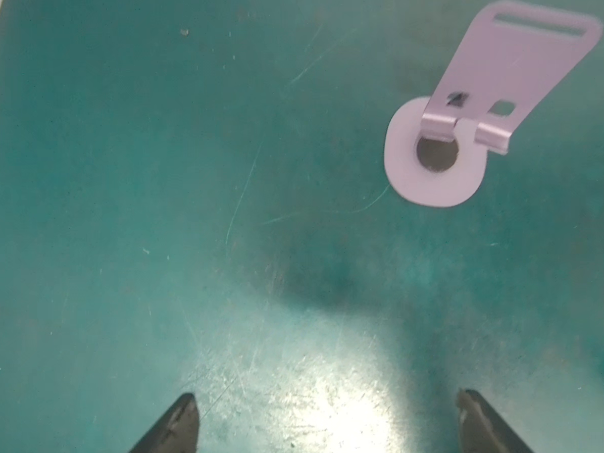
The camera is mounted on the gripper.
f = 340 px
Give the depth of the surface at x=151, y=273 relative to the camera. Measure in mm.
Approximately 282 millimetres.

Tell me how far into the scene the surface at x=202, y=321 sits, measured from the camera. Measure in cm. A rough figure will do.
Roughly 28 centimetres from the viewpoint.

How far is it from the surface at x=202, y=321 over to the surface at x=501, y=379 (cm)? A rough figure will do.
~24 centimetres

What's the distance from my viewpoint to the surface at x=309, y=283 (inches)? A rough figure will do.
Somewhere near 11 inches.

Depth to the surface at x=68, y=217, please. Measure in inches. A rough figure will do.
Around 11 inches.

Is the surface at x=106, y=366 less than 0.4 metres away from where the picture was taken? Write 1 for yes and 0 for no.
1

